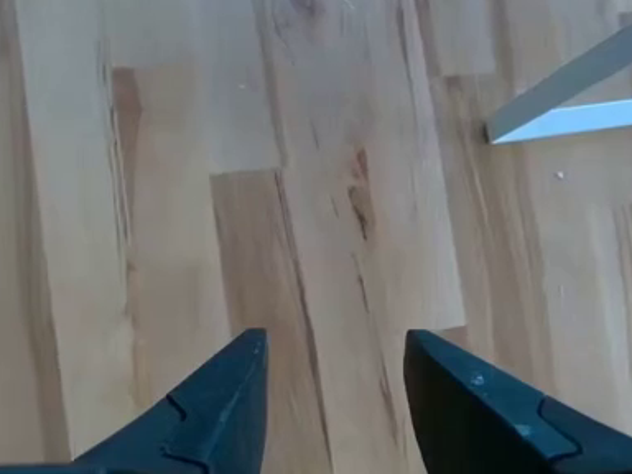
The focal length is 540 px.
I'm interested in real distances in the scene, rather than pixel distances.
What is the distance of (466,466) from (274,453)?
22.3 centimetres

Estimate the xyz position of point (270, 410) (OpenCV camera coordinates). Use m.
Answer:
(-0.024, 0.093, 0.282)

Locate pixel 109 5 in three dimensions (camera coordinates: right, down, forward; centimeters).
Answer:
(-11.2, -12.5, 28.7)

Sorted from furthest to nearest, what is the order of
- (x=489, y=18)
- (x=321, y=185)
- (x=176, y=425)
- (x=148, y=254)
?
1. (x=489, y=18)
2. (x=321, y=185)
3. (x=148, y=254)
4. (x=176, y=425)

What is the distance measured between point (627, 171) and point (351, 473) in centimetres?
24.5

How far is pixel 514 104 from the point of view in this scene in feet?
0.951

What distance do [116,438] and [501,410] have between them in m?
0.048

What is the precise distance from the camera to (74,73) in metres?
0.281

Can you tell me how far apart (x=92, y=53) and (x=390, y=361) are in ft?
0.763

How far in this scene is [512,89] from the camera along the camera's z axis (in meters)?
0.327

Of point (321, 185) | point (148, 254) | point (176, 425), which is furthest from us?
point (321, 185)

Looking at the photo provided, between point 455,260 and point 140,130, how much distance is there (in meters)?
0.189

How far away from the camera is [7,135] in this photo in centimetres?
27.1

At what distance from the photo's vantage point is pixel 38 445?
25.9 cm

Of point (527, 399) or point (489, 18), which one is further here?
point (489, 18)

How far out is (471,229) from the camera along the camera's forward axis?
31.3 centimetres

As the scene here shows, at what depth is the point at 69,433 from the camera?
26.2 cm

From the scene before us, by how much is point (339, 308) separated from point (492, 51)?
0.179 meters

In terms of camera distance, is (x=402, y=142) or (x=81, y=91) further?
(x=402, y=142)

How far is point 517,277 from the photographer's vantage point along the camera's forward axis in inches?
12.42

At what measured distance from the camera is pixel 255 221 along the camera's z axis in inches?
11.44

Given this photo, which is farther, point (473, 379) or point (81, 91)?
point (81, 91)

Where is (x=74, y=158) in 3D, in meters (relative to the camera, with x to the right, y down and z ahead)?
(-0.127, -0.041, 0.276)
